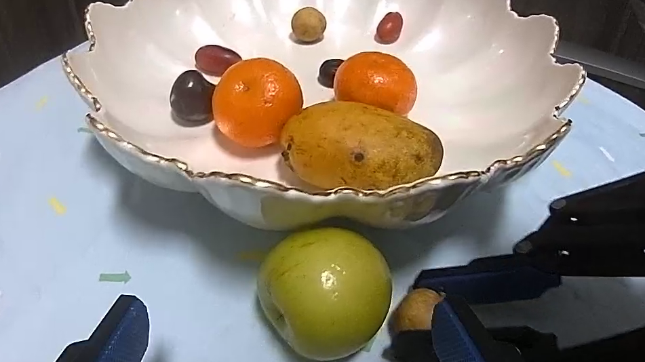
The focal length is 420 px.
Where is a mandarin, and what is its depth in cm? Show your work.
Pixel: (258, 101)
Edge pixels: (228, 140), (281, 64)
Apparent size = √((281 - 228)² + (140 - 64)²) = 93 px
Physical size ≈ 4.8 cm
Distance from the camera = focal length · physical size / apparent size = 420 · 4.8 / 93 = 21.7 cm
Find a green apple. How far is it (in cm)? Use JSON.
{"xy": [326, 294], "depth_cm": 12.7}
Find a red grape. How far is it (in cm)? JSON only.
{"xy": [388, 26], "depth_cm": 29.4}
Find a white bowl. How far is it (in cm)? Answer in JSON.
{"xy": [485, 47], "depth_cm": 25.6}
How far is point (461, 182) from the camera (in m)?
0.12
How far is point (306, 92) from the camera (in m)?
0.26
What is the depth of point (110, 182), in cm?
21.8
